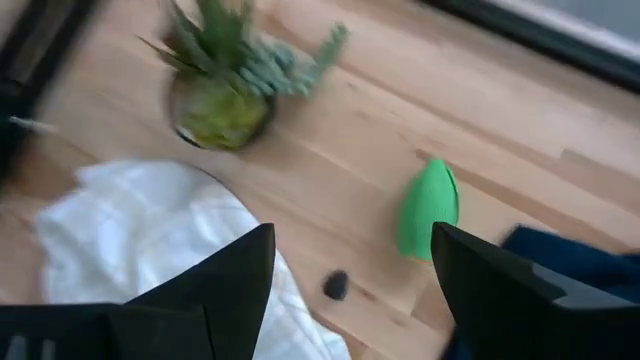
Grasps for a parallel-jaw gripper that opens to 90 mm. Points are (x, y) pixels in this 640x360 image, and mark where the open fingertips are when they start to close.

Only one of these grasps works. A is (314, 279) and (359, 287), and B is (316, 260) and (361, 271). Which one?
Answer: A

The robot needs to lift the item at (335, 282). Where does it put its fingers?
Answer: [[306, 279], [367, 290]]

